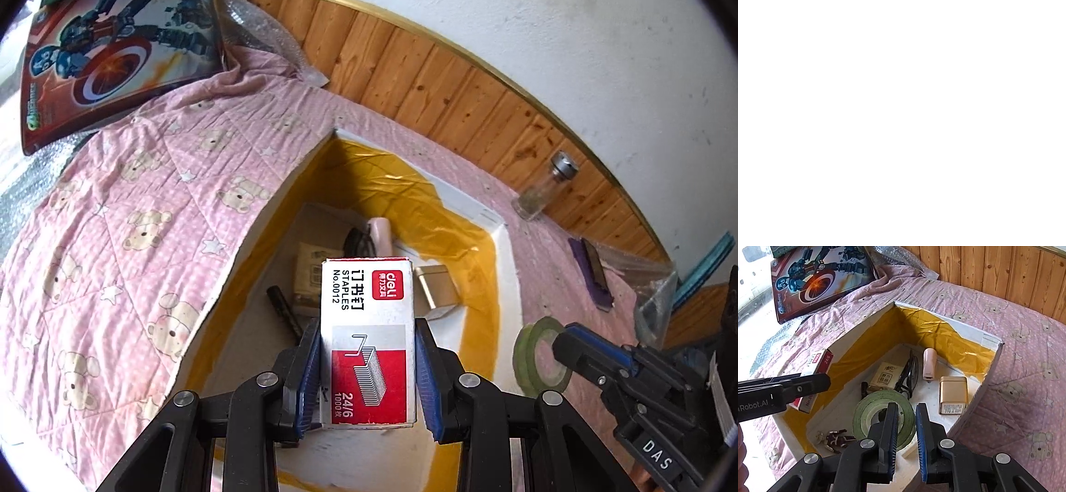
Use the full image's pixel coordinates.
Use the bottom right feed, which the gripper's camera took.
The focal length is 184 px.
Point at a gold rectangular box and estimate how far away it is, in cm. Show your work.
Pixel: (953, 395)
Edges: (953, 415), (954, 376)
Apparent size = √((954 − 953)² + (415 − 376)²) = 39 px
Real size ≈ 6.5 cm
Distance from the camera = focal length × real size ÷ apparent size = 184 × 6.5 ÷ 39 = 30.7 cm
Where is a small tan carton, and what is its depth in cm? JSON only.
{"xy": [883, 378], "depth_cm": 34.4}
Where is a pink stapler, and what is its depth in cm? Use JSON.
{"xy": [929, 364], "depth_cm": 34.5}
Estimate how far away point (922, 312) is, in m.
0.325
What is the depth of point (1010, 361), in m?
0.367
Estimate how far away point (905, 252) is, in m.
0.664
